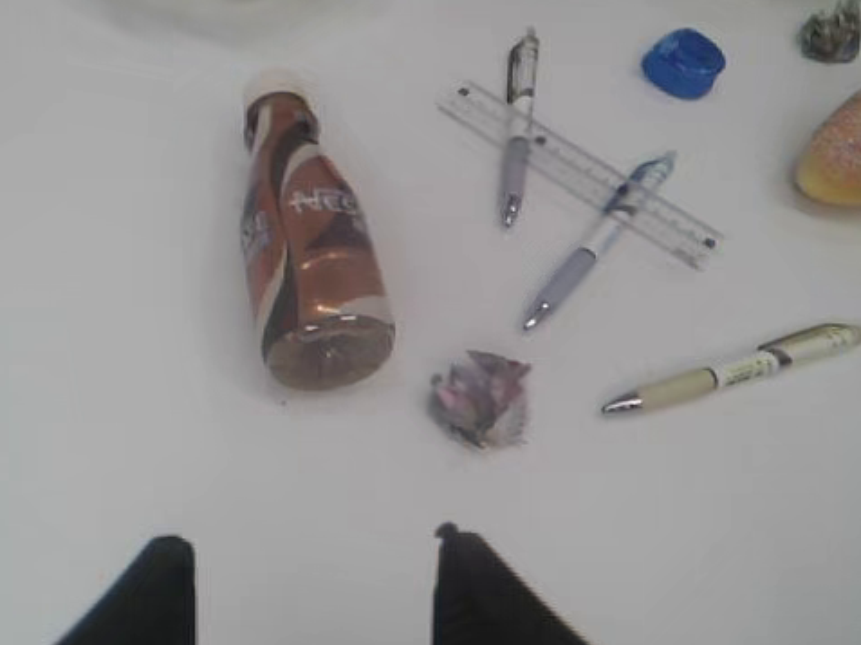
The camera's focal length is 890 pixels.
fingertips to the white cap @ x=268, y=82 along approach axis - 0.357 meters.
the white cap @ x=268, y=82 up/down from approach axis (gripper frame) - Up by 0.045 meters.
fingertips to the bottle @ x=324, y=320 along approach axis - 0.231 meters.
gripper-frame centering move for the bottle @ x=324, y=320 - Right by 0.006 meters, down by 0.036 meters.
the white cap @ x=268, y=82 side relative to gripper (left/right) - Left.
